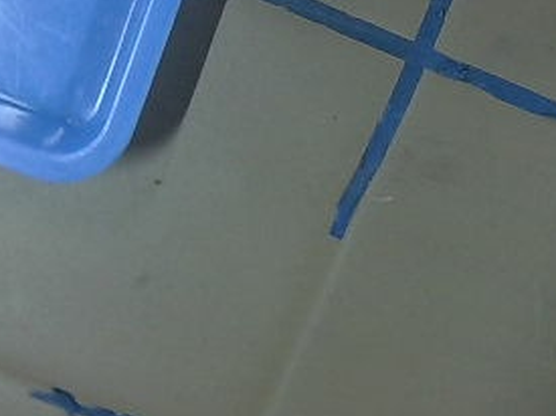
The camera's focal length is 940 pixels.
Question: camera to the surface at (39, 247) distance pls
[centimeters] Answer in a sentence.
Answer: The surface at (39, 247) sits about 50 centimetres away.

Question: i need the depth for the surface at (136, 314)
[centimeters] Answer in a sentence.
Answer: The surface at (136, 314) sits about 51 centimetres away.

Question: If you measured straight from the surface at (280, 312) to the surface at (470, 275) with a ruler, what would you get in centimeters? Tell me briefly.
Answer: Roughly 10 centimetres in a straight line.

